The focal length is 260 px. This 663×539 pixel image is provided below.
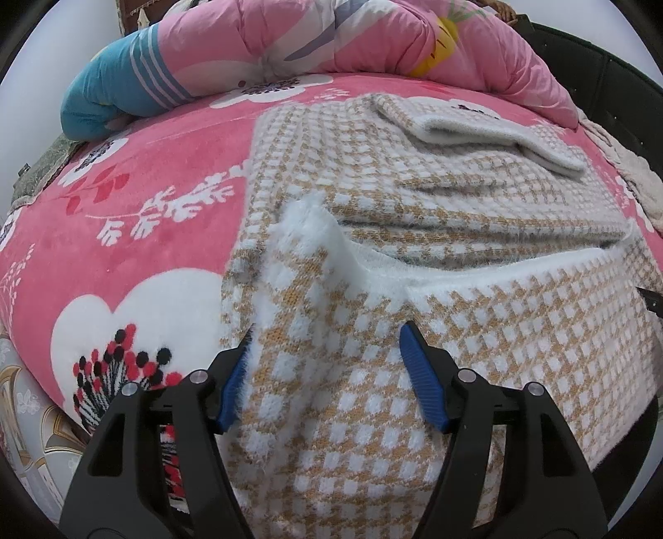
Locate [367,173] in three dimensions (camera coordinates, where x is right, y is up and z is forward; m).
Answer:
(0.021, 0.057, 0.154)

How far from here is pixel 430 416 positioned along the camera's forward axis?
0.072m

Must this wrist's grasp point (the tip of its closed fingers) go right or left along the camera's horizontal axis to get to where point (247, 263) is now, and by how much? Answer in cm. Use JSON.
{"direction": "left", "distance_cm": 4.5}

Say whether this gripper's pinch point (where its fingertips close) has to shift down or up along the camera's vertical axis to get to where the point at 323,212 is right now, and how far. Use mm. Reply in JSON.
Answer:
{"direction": "up", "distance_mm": 56}

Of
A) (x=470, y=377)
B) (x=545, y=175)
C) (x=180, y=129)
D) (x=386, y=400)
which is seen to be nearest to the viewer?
(x=470, y=377)

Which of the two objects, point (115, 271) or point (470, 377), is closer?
point (470, 377)

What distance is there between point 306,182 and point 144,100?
567 millimetres

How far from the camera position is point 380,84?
0.402 metres

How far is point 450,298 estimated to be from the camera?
111 millimetres

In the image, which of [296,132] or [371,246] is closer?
[371,246]

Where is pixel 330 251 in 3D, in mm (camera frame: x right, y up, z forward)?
(-2, 5, 102)

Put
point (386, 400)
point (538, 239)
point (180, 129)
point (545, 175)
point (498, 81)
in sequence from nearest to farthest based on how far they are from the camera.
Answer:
point (386, 400), point (538, 239), point (545, 175), point (180, 129), point (498, 81)

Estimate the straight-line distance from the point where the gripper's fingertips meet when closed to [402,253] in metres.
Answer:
0.055

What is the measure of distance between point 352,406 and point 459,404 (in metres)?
0.046

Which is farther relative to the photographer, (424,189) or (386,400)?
(424,189)

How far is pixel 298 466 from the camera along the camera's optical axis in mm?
83

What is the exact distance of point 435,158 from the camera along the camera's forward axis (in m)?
0.170

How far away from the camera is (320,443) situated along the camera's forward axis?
0.286ft

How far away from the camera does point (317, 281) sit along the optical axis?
9.7 cm

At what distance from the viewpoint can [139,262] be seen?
15.0 cm

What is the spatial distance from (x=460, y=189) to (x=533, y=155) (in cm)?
12.6

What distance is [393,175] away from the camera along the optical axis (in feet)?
0.508

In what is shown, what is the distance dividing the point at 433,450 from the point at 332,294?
0.081 meters

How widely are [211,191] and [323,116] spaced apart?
0.116 m

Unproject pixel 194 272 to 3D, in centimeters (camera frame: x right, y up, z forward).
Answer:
(-9.0, -0.5, 14.6)

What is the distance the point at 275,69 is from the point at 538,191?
1.830 feet

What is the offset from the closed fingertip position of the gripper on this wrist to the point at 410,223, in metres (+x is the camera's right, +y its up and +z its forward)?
(0.042, 0.057, 0.005)
